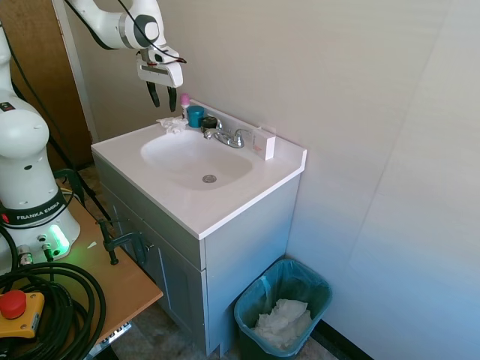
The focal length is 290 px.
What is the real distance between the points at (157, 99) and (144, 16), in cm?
31.1
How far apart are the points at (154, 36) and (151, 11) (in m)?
0.074
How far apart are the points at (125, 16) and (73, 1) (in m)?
0.126
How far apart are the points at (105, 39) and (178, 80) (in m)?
0.229
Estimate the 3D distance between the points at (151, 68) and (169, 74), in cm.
9.2
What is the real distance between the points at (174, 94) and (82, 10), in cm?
34.2
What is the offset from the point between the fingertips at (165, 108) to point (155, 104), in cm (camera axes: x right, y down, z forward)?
-3.8, -1.6, 0.9
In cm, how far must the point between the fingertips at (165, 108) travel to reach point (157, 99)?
4.7
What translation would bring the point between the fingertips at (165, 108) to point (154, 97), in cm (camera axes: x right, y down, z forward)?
-3.9, -3.9, -0.7
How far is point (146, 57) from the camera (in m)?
0.928
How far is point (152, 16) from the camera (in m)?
0.844
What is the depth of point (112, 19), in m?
0.807
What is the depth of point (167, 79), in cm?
95.4
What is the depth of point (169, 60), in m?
0.911
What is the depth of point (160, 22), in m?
0.892
